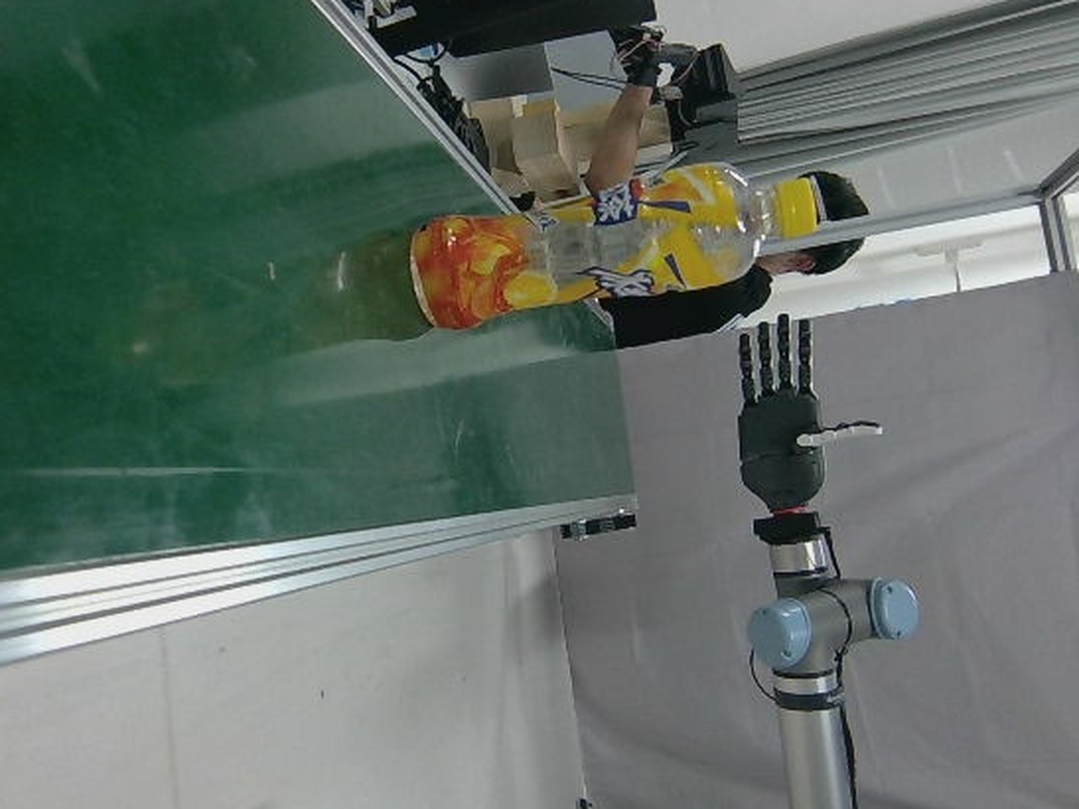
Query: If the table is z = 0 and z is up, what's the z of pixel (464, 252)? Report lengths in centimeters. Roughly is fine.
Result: 3 centimeters.
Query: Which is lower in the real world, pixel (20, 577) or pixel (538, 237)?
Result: Pixel (20, 577).
